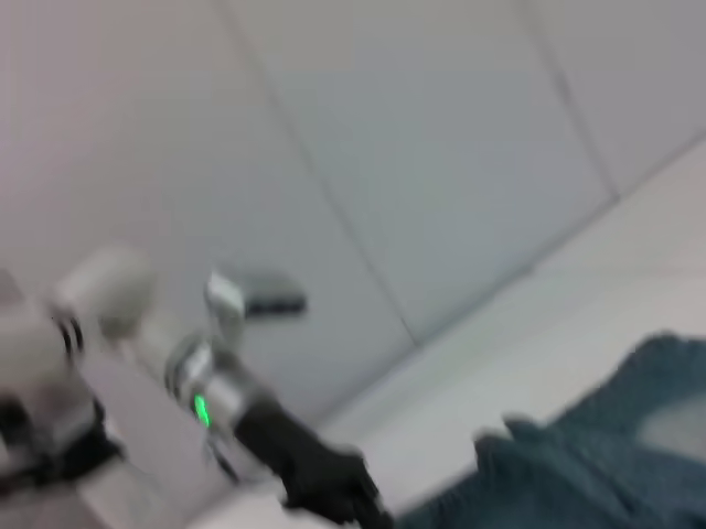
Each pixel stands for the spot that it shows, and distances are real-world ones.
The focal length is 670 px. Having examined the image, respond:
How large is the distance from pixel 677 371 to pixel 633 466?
143 mm

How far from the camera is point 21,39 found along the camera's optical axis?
81.5 centimetres

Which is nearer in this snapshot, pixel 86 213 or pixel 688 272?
pixel 688 272

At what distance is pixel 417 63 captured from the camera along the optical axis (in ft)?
3.183

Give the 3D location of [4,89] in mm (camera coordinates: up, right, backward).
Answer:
(213, -428, -814)

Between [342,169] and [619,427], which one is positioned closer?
[619,427]

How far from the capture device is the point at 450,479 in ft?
2.049

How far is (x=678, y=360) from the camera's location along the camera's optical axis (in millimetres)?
558

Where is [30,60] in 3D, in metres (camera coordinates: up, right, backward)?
(0.251, -0.400, -0.820)

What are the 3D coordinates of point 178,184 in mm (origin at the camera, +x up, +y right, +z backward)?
(108, -239, -883)

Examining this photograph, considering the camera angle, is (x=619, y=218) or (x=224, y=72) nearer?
(x=224, y=72)

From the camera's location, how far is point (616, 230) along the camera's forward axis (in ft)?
3.218

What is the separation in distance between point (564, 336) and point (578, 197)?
1.250 feet

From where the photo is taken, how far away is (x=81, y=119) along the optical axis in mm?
842

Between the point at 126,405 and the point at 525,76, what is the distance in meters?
0.740

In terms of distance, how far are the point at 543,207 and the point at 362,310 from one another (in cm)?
33.3

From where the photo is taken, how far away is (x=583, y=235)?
1.054 m

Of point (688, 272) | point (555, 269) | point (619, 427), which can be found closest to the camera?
point (619, 427)

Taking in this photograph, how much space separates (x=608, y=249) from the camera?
924 millimetres

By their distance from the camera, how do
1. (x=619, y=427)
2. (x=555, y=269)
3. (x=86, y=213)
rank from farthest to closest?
(x=555, y=269) > (x=86, y=213) > (x=619, y=427)

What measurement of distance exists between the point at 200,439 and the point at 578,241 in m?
0.629

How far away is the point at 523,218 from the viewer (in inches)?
41.00

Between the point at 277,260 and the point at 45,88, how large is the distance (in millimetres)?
358
